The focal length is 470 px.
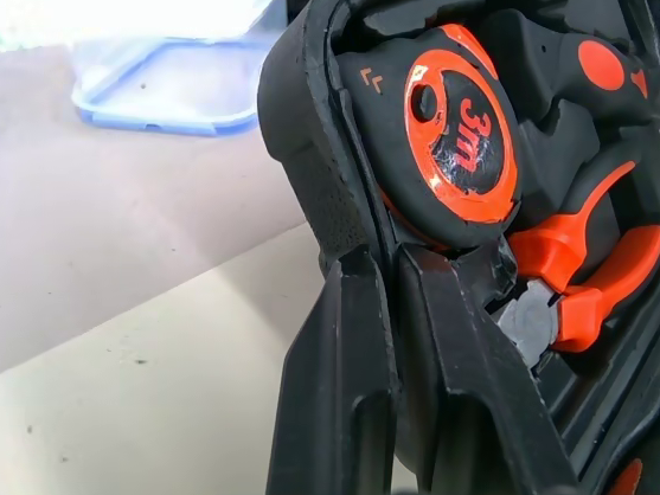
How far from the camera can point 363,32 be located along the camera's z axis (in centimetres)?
10.5

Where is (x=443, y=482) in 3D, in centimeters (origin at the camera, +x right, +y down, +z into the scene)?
(1.6, 3.3, 6.5)

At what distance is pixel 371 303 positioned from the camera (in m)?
0.073

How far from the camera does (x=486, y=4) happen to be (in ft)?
0.438

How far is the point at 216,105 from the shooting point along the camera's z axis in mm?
303

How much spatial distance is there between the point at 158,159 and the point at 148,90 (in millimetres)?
69

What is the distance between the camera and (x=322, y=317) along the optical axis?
0.072m

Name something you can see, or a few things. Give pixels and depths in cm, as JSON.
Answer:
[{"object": "tape measure", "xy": [461, 129], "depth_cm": 11.3}]

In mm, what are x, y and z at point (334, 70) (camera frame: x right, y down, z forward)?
(1, -36, 95)

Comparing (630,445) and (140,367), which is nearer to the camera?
(630,445)

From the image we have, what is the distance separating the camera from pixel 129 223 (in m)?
0.226

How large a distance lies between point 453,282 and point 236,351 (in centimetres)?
11.6

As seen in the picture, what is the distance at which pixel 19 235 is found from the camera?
22.1 centimetres

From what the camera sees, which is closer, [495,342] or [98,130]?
[495,342]

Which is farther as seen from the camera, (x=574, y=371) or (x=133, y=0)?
(x=133, y=0)

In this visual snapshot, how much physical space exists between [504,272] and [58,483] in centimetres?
14.4

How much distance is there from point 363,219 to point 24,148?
268 mm

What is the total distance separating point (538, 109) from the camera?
14.0 centimetres
